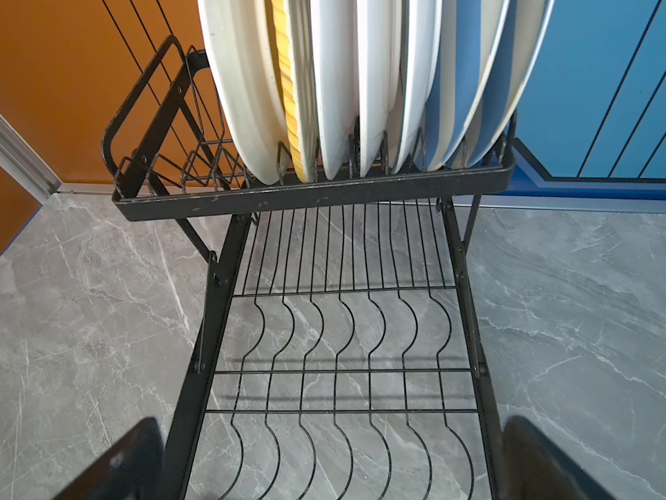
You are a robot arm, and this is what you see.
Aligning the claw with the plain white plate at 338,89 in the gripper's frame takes 1 mm right and 66 mm up.
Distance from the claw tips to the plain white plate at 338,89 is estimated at 155 mm.
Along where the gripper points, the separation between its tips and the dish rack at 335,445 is 172 mm.
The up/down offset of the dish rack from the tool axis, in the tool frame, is 252 mm down.
